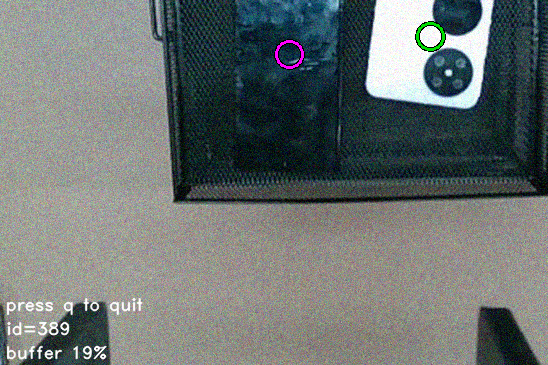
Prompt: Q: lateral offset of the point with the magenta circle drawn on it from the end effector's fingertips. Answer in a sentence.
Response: The side offset from the fingertips to the point with the magenta circle drawn on it works out to 0.8 in left.

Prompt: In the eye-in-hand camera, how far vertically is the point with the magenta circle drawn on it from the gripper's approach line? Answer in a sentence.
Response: To line the gripper up with the point with the magenta circle drawn on it in its own frame, it must move 2.1 in up.

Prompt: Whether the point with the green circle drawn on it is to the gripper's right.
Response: yes

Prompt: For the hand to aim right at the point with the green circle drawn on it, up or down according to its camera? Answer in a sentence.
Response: Going by the hand-eye camera, the hand must shift toward the point with the green circle drawn on it up.

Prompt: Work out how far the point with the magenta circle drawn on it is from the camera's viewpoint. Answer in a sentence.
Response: The range from the camera to the point with the magenta circle drawn on it is 16.5 in.

